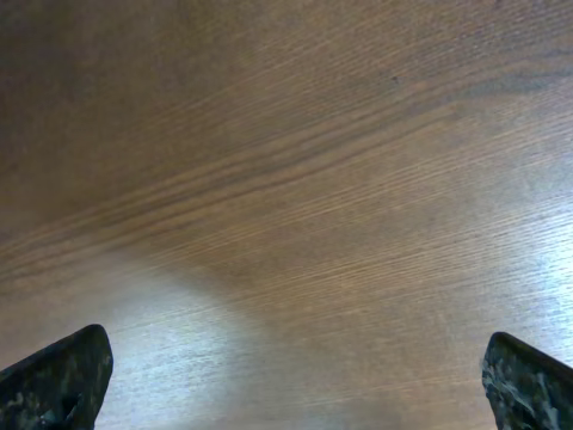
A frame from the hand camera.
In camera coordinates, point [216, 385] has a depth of 13.1 inches.
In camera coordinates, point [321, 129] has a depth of 9.4 inches.
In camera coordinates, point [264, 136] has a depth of 9.9 inches.
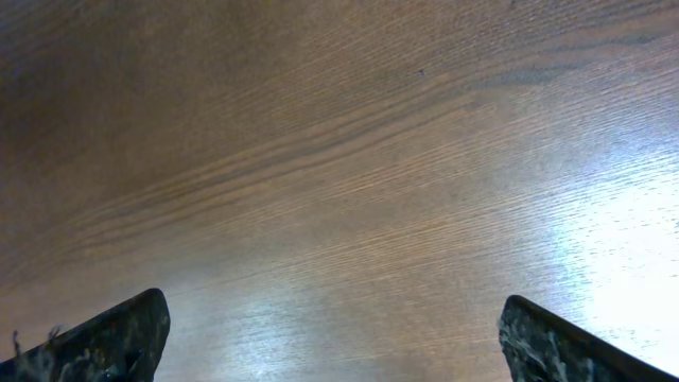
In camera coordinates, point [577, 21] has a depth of 7.7 inches.
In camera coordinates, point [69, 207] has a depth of 13.0 inches.
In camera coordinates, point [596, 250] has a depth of 9.2 inches.
